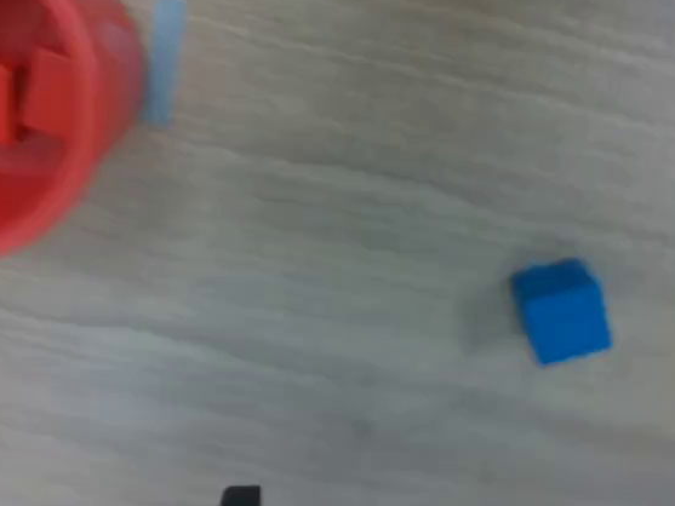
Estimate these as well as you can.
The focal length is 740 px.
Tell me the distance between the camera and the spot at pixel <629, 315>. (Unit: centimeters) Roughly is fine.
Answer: 28 cm.
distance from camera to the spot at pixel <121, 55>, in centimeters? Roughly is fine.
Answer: 22 cm.
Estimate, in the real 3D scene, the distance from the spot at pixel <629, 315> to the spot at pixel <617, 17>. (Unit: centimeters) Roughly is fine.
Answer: 11 cm.
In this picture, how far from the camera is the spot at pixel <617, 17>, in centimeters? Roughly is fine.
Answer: 25 cm.
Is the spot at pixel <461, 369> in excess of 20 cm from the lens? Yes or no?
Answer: Yes.
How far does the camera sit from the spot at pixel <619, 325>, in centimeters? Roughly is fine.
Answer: 28 cm.
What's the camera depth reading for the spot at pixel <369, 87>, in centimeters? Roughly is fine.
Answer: 26 cm.
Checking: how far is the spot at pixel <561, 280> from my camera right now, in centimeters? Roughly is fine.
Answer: 26 cm.
